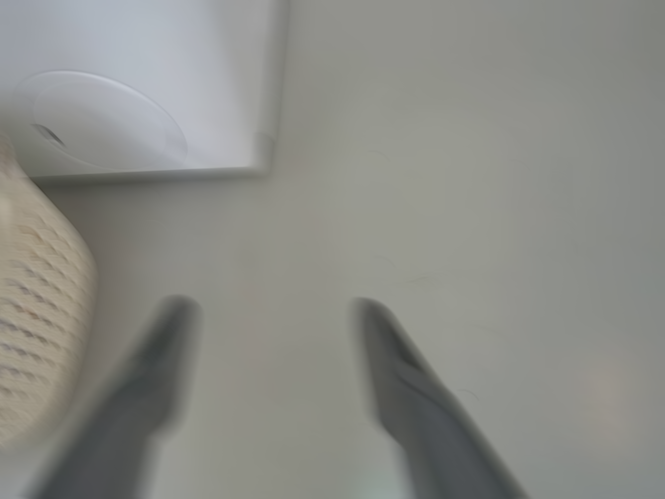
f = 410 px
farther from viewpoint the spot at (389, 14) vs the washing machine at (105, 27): the spot at (389, 14)
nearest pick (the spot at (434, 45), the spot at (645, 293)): the spot at (645, 293)
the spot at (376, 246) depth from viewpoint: 0.314 m
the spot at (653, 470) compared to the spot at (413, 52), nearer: the spot at (653, 470)
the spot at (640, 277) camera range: 0.300 m
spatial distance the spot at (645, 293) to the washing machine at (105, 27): 0.366 m
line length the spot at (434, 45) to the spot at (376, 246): 0.214 m
